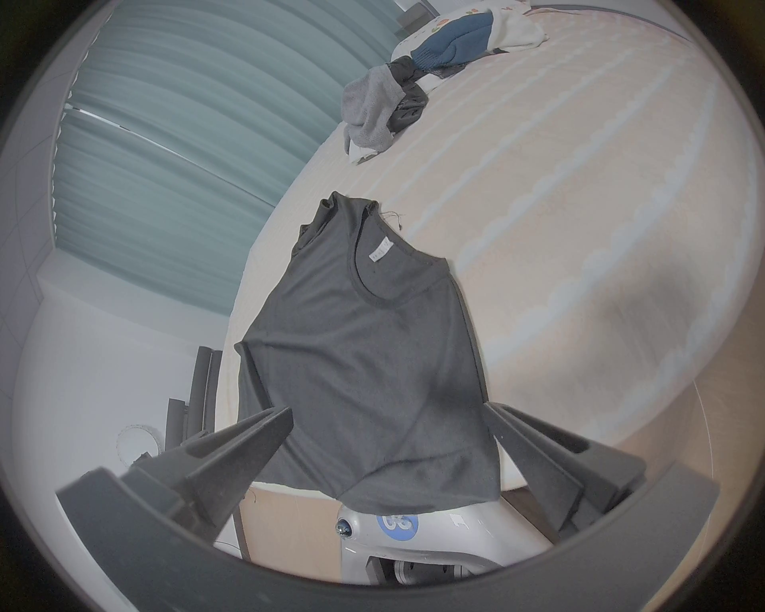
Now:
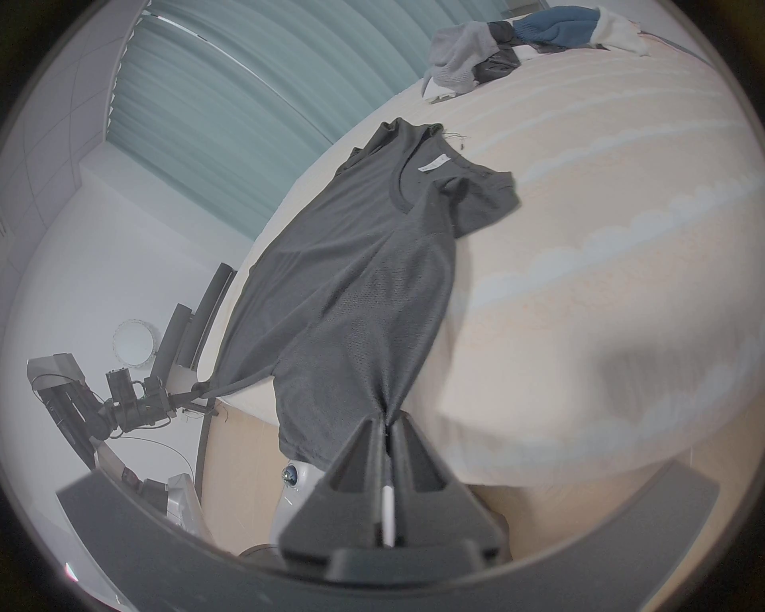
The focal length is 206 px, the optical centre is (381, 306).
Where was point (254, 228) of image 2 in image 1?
[222, 303]
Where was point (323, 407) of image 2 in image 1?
[366, 479]
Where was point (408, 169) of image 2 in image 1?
[360, 255]
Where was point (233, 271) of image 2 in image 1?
[215, 352]
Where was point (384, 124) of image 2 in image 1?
[323, 202]
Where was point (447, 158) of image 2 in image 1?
[390, 242]
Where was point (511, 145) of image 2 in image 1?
[441, 223]
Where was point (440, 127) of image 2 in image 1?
[375, 204]
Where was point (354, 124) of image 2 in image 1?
[289, 181]
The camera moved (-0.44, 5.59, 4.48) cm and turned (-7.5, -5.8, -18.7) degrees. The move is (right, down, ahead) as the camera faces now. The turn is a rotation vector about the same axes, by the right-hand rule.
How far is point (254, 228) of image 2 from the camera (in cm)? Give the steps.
In image 1: (222, 303)
Lens distortion: too large to triangulate
Depth ≈ 214.3 cm
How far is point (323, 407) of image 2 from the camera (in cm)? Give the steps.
In image 1: (366, 479)
Lens distortion: too large to triangulate
Depth ≈ 12.3 cm
